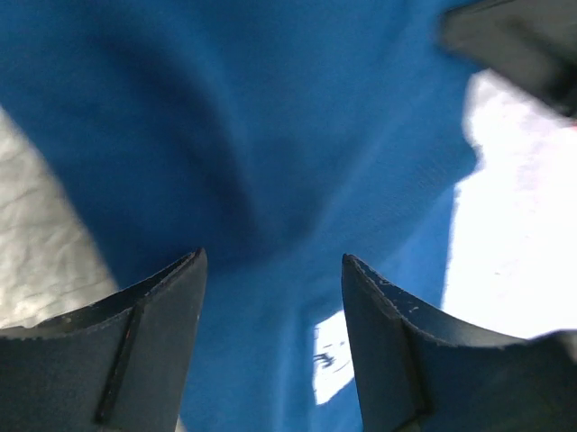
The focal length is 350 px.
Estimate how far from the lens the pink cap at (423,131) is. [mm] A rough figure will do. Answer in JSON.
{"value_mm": null}
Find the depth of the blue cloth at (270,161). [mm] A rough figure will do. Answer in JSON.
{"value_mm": 154}
